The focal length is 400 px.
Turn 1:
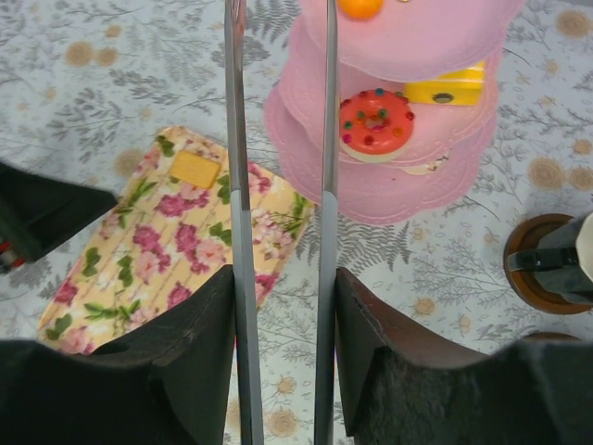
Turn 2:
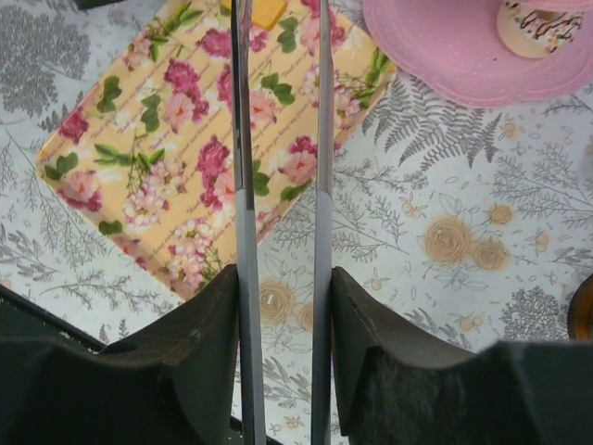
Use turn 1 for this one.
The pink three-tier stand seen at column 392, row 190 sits 18 in from the camera.
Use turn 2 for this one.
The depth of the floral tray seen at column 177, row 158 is 15 in.
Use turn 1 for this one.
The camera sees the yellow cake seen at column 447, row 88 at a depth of 14 in.
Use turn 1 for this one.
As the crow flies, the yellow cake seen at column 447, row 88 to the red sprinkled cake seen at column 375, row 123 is 3 in.
